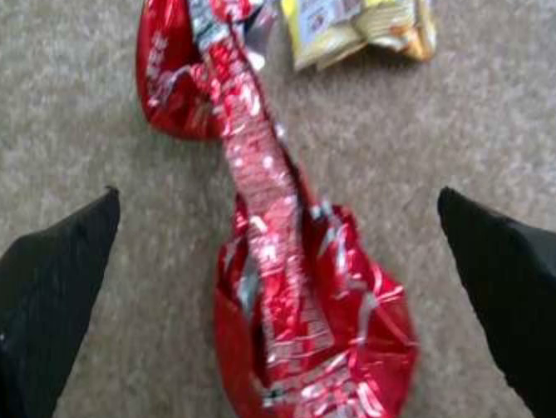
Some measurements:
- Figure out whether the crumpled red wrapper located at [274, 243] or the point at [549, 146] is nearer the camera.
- Looks like the crumpled red wrapper located at [274, 243].
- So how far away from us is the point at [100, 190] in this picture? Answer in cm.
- I'd say 14.5 centimetres.
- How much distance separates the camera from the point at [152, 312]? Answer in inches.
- Approximately 5.2 inches.
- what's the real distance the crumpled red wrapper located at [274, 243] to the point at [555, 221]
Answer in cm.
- Roughly 12.8 centimetres in a straight line.
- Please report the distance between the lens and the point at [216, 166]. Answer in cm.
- Depth: 15.7 centimetres.
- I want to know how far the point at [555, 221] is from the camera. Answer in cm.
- It's 16.9 centimetres away.
